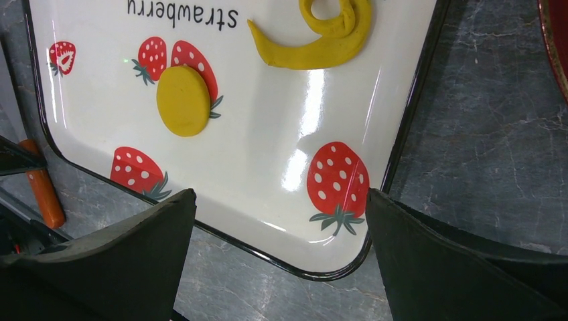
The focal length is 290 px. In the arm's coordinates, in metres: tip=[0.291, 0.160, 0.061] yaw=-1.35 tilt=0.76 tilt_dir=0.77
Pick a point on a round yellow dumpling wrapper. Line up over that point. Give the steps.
Round yellow dumpling wrapper: at (182, 95)
Where the gripper would land: (314, 169)
Gap right in the image ~ -0.104 m
Gap up in the image ~ 0.048 m
Image right, in the arm's axes = (cos(yaw), sin(yaw)) = (cos(-1.35), sin(-1.35)) = (0.219, -0.976)
Image up, in the arm's axes = (-sin(yaw), cos(yaw)) = (0.976, 0.219)
Move = gap right * image right + gap up * image up = -0.104 * (0.219, -0.976) + 0.048 * (0.976, 0.219) = (0.024, 0.112) m
Goal = tip + move = (0.291, 0.160) + (0.024, 0.112) = (0.315, 0.272) m
Length of the move = sqrt(0.024**2 + 0.112**2) = 0.115 m
Lined up before moving (within 0.02 m)? 0.115 >= 0.02, so no
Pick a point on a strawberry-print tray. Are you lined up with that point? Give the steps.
Strawberry-print tray: at (297, 145)
Where the gripper would land: (314, 169)
Gap right in the image ~ -0.013 m
Gap up in the image ~ 0.015 m
Image right, in the arm's axes = (cos(yaw), sin(yaw)) = (cos(-1.35), sin(-1.35)) = (0.219, -0.976)
Image up, in the arm's axes = (-sin(yaw), cos(yaw)) = (0.976, 0.219)
Move = gap right * image right + gap up * image up = -0.013 * (0.219, -0.976) + 0.015 * (0.976, 0.219) = (0.012, 0.016) m
Goal = tip + move = (0.291, 0.160) + (0.012, 0.016) = (0.303, 0.176) m
Length of the move = sqrt(0.012**2 + 0.016**2) = 0.02000 m
Lined up (within 0.02 m)? 0.02000 >= 0.02, so no
